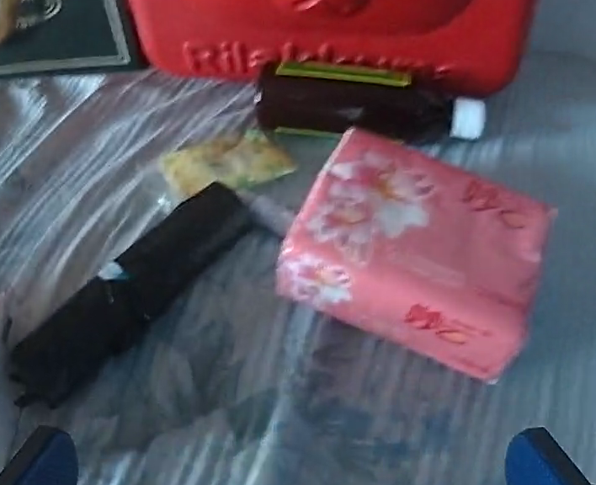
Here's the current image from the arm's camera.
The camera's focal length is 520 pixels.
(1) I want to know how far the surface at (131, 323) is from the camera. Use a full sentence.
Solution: The surface at (131, 323) appears at a camera distance of 24.2cm.
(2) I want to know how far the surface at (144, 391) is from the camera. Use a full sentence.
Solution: The surface at (144, 391) appears at a camera distance of 23.9cm.
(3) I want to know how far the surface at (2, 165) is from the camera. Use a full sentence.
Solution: The surface at (2, 165) appears at a camera distance of 35.4cm.
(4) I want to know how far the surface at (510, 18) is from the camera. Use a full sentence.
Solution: The surface at (510, 18) appears at a camera distance of 29.4cm.
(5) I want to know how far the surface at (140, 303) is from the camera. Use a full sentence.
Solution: The surface at (140, 303) appears at a camera distance of 24.5cm.
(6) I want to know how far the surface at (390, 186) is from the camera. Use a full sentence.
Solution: The surface at (390, 186) appears at a camera distance of 24.1cm.
